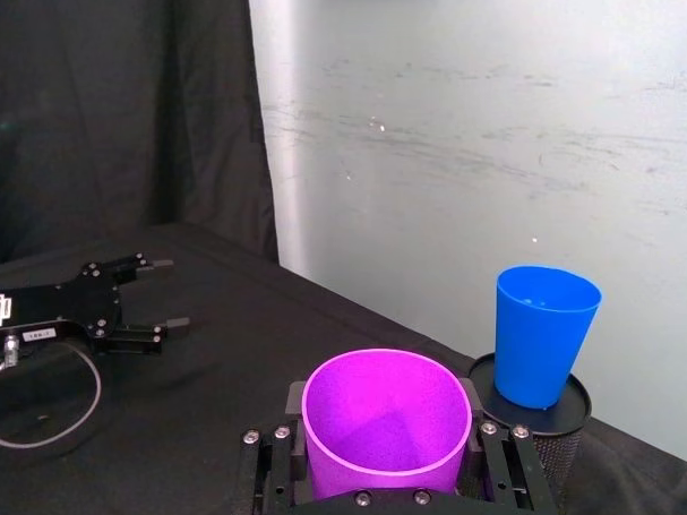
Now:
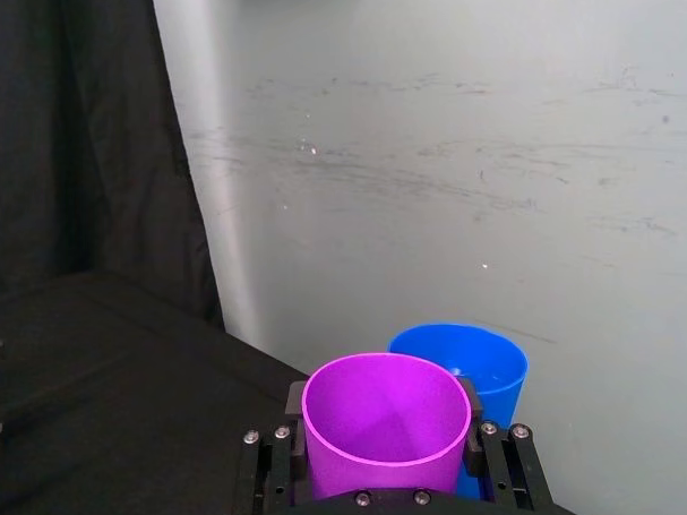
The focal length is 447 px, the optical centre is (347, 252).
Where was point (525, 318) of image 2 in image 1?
hidden
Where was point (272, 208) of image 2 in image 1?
[335, 179]
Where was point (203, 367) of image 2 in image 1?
[296, 304]
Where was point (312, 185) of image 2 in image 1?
[378, 159]
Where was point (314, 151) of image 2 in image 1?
[382, 128]
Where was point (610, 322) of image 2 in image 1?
[645, 294]
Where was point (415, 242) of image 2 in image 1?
[471, 216]
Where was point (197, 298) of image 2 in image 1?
[260, 256]
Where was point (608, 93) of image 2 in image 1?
[665, 92]
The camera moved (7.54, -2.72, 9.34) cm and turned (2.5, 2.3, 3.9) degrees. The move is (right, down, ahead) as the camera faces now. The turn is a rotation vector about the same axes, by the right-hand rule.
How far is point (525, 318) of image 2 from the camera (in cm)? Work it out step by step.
Match in image 1: hidden, so can't triangulate
Estimated depth ≈ 62.4 cm
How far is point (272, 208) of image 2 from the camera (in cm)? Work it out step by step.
Match in image 1: (335, 179)
Lens distortion: small
Without the rotation = (335, 179) rotated by (-2.5, -2.3, -3.9) degrees = (313, 200)
Disparity in x = 313 - 272 = 41 px
Pixels from centre = 313 - 347 = -34 px
Depth = (focal length × move right - pixels from centre × move ahead) / disparity = (447 × 7.54 - (-34) × 9.34) / 41 = (3370.38 - (-317.56)) / 41 = 3687.94 / 41 = 89.9 cm
